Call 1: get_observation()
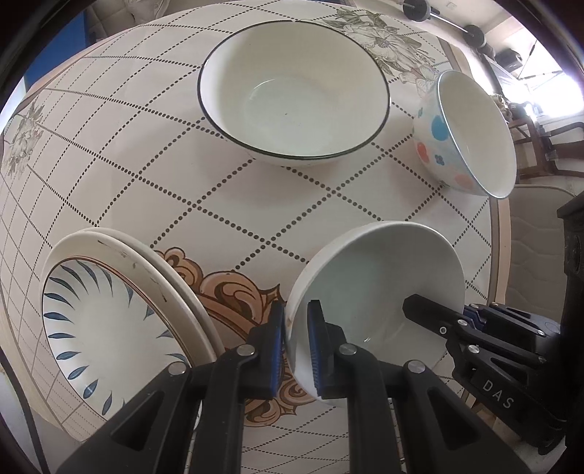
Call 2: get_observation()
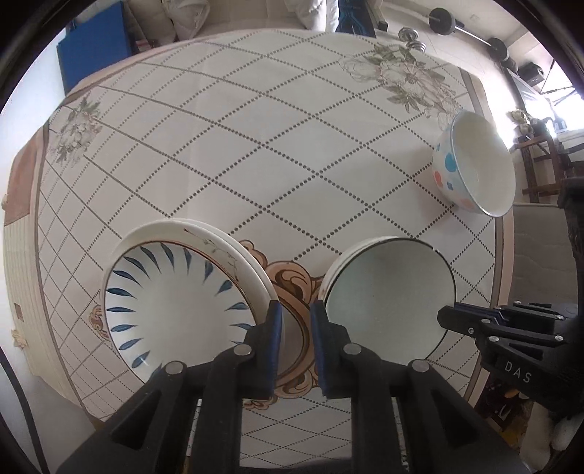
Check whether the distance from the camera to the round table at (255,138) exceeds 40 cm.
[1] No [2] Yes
1
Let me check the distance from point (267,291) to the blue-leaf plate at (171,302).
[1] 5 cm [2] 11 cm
2
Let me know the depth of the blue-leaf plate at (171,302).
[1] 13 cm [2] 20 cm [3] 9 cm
2
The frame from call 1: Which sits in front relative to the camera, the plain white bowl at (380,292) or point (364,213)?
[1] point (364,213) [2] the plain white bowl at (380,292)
2
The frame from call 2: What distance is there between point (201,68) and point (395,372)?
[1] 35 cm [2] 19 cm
1
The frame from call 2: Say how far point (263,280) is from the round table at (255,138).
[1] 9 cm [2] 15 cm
2
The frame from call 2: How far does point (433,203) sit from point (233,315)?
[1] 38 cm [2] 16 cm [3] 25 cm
3
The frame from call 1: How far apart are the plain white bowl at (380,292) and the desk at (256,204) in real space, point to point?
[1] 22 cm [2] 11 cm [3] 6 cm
2
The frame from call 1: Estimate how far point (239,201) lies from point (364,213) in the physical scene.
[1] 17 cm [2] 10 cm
2
